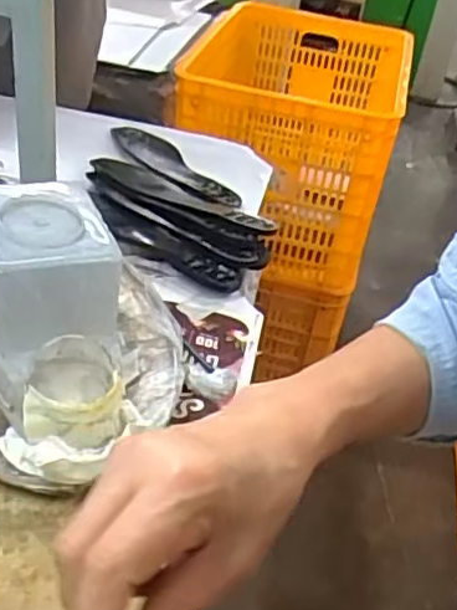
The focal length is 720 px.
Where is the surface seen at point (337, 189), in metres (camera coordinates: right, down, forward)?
(0.211, -0.222, 1.441)

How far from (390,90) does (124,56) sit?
2.154ft

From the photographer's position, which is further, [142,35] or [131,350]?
[142,35]

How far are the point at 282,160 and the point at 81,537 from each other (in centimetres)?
120.9

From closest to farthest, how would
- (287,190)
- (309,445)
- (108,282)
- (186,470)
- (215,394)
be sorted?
(186,470), (309,445), (108,282), (215,394), (287,190)

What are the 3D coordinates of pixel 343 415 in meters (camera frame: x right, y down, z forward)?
(0.053, 0.051, 0.329)

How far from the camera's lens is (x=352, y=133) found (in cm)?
134.2

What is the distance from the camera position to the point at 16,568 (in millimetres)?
440

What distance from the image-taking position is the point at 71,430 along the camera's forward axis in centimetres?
50.1

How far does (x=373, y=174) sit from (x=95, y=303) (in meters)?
0.969

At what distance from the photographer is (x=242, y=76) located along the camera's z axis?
6.002 ft

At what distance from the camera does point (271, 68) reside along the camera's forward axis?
73.84 inches

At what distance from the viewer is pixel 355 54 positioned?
72.97 inches

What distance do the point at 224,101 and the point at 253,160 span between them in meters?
0.319

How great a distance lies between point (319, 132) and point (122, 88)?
0.443m

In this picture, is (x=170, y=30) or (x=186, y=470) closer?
(x=186, y=470)

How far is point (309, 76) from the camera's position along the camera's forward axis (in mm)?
1886

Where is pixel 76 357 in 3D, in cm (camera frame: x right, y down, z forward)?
(-12.0, 4.1, 55.9)

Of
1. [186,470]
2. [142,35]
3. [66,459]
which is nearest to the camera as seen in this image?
[186,470]

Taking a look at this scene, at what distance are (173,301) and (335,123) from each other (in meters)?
0.724

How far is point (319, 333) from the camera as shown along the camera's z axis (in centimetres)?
165.0

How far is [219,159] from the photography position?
3.586 ft
